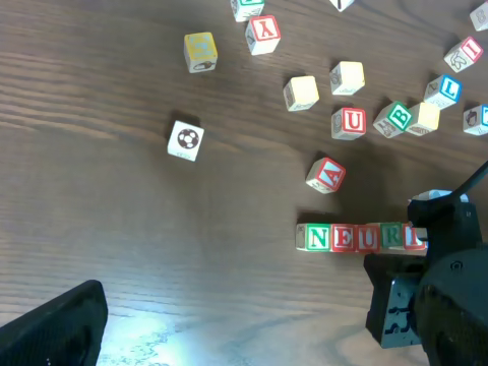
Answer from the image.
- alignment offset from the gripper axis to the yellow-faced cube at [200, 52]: left by 6.3 cm, up by 4.3 cm
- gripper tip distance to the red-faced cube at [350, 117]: 33.3 cm
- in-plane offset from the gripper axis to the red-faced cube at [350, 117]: right by 10.8 cm, down by 2.9 cm
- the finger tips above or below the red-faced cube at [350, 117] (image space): below
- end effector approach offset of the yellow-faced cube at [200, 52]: 31.1 cm
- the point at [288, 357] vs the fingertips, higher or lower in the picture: lower
